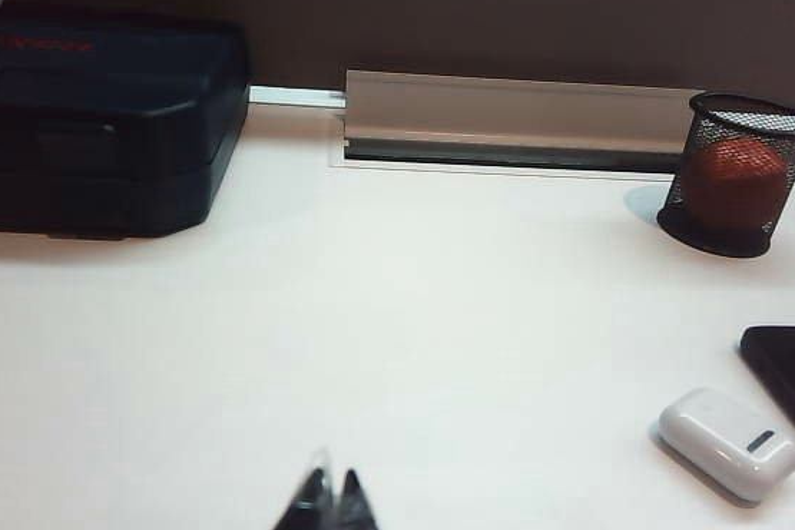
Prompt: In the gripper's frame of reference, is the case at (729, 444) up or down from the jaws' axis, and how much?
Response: It's 5.6 in down in the gripper's frame.

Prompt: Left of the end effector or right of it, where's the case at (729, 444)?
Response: Right.

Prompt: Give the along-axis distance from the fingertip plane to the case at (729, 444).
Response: Roughly 5.7 in ahead of the tips.

